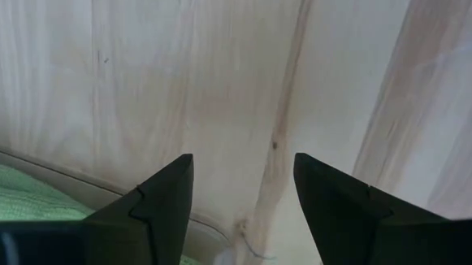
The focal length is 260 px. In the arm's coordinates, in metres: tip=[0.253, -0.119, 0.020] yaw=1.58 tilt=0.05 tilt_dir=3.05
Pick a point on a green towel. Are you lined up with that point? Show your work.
Green towel: pixel (3, 195)
Where the gripper would land: (241, 143)
Offset right in the picture ≈ -0.115 m
Offset up in the picture ≈ -0.020 m
Picture right, in the arm's axes = (cos(yaw), sin(yaw)) = (cos(1.58), sin(1.58)) = (-0.009, 1.000)
Picture up, in the arm's axes = (-sin(yaw), cos(yaw)) = (-1.000, -0.009)
Move = offset right × picture right + offset up × picture up = -0.115 × (-0.009, 1.000) + (-0.020) × (-1.000, -0.009) = (0.021, -0.115) m
Goal = tip + move = (0.253, -0.119) + (0.021, -0.115) = (0.274, -0.234) m
Distance to move = √(0.021² + (-0.115)²) = 0.117 m
Lined up (within 0.02 m)? 0.117 ≥ 0.02, so no
